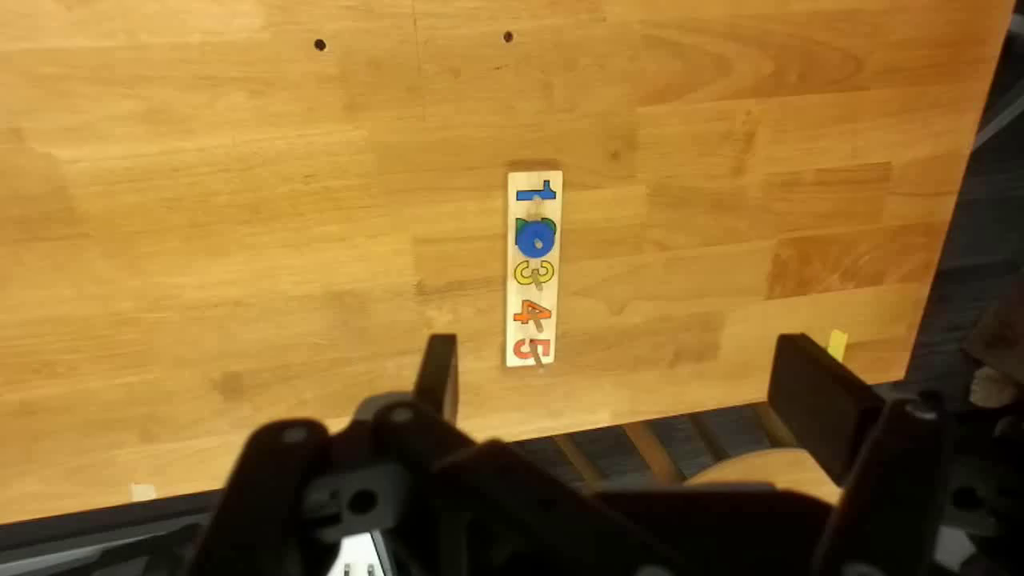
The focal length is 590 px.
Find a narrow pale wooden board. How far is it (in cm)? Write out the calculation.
Position in the image: (528, 210)
Edge pixels: (506, 268), (561, 269)
Apparent size = sqrt((561 - 506)^2 + (269 - 268)^2) = 55 px
Real size ≈ 5.7 cm
Depth = focal length * real size / apparent size = 590 * 5.7 / 55 = 61.1 cm
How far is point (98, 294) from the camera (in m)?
0.546
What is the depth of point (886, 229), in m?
0.666
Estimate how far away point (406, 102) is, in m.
0.523
